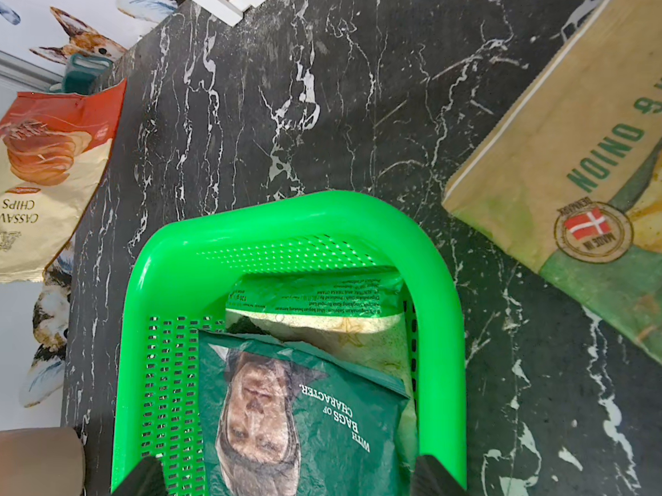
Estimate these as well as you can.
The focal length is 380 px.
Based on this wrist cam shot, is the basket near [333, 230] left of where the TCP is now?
no
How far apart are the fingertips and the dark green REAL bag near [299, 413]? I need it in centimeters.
The gap is 17.0 centimeters.
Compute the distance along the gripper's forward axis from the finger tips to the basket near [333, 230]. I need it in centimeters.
12.0 centimeters along the approach axis.
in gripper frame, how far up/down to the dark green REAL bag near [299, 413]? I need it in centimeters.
Shift 11.6 centimeters down.
